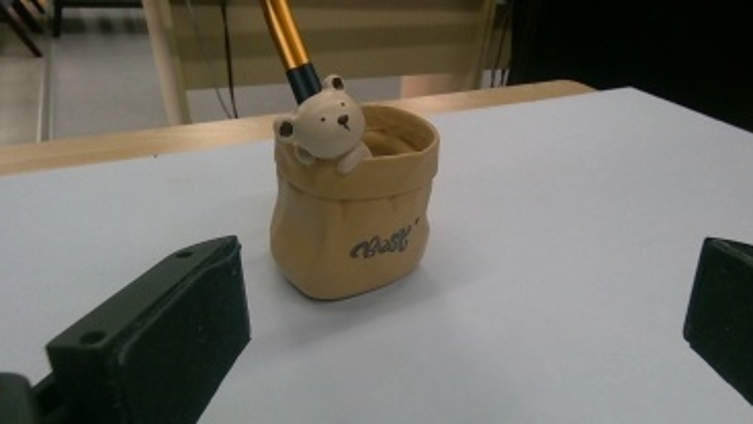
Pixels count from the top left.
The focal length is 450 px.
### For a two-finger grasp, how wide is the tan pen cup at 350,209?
2.9 in

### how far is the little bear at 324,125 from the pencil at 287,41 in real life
3.1 in

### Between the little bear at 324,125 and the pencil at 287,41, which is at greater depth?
the pencil

